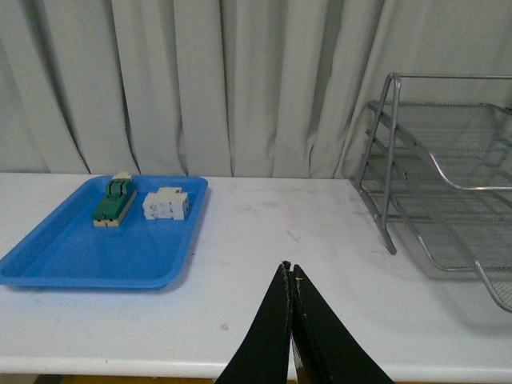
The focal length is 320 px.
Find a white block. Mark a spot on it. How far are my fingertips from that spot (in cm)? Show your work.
Where the fingertips would meet: at (283, 264), depth ≈ 10.2 cm
White block: at (165, 204), depth ≈ 57.8 cm
Forward = object depth − fingertip depth = 57.8 − 10.2 = 47.6 cm
Right of the fingertips ≈ -17.3 cm
Down from the fingertips ≈ -0.8 cm
Distance = √(forward² + right² + down²) = √(47.6² + (-17.3)² + (-0.8)²) = 50.7 cm
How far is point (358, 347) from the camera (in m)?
0.067
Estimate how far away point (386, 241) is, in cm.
53.8
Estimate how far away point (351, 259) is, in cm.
51.2
